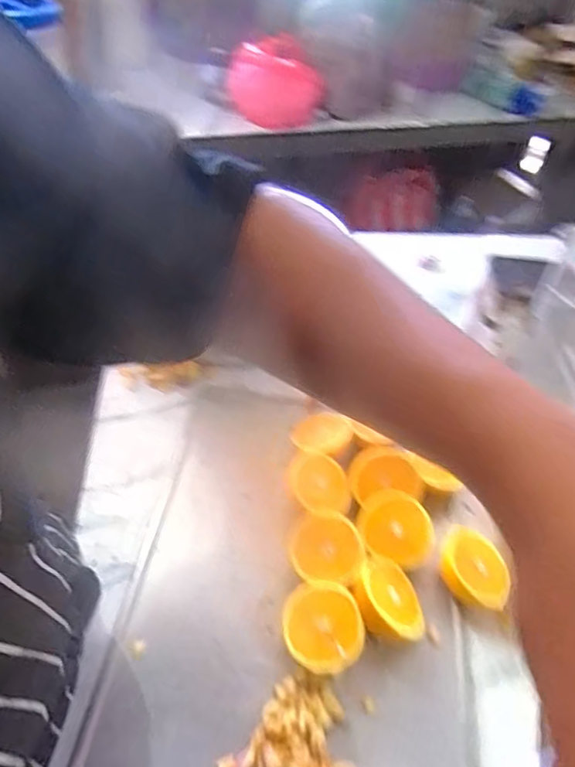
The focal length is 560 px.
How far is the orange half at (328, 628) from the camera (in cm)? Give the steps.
Edges: (323, 582), (323, 675)
Real span ≈ 8.7 cm
Apparent span = 675 - 582 = 93 px
Depth = focal length · real span / apparent span = 560 · 8.7 / 93 = 52.4 cm
